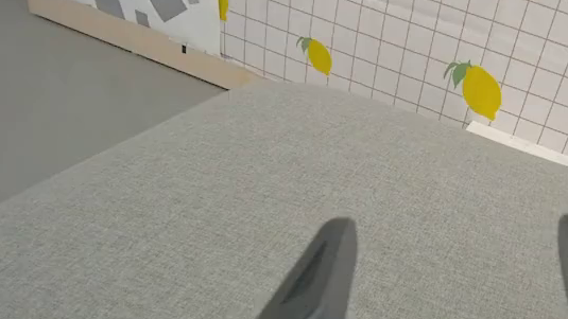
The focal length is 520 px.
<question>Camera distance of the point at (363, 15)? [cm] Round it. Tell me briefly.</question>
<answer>97cm, roughly.</answer>
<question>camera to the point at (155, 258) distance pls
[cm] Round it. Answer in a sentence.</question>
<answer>The depth is 29cm.</answer>
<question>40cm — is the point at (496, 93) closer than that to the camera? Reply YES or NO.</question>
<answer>NO</answer>
